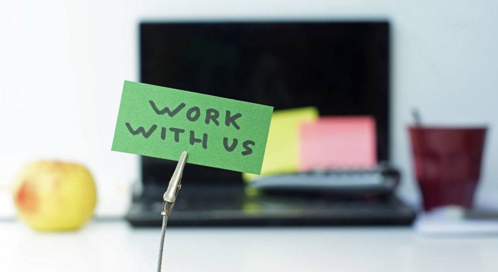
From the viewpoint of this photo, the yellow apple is 72 centimeters away.
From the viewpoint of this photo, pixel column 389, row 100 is 90 centimeters away.
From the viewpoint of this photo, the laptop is 89 centimeters away.
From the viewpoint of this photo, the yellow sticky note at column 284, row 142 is 88 centimeters away.
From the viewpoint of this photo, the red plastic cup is 79 centimeters away.
